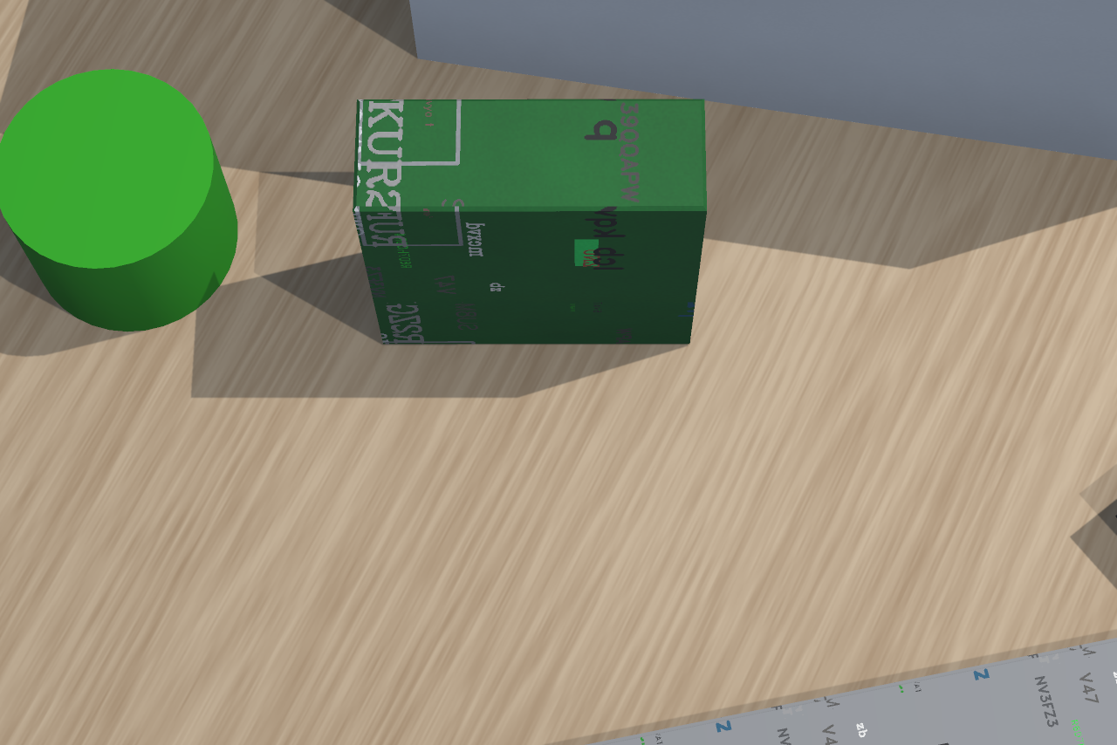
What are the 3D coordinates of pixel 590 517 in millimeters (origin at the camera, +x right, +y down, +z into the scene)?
(7, 34, 524)

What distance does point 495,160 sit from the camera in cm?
46.9

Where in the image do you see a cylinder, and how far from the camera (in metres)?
(118,199), 0.510 metres

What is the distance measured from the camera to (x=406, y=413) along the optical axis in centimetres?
53.4

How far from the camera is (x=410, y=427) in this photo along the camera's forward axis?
53.2 cm

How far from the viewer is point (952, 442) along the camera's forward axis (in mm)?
530

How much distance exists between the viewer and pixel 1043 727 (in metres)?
0.480

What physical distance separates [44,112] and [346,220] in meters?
0.077

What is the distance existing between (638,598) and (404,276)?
0.301ft

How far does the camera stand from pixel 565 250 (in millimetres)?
485

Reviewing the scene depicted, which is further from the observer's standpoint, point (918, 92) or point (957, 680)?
point (918, 92)

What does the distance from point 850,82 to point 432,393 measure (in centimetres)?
12.4

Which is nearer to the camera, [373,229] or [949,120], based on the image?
[373,229]

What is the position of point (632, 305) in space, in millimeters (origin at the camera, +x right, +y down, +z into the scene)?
(17, -15, 515)

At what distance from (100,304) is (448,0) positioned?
10.8 cm

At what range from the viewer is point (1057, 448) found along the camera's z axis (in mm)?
529

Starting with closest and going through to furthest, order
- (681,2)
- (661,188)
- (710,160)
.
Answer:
(661,188)
(681,2)
(710,160)

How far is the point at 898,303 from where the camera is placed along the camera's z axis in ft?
1.778
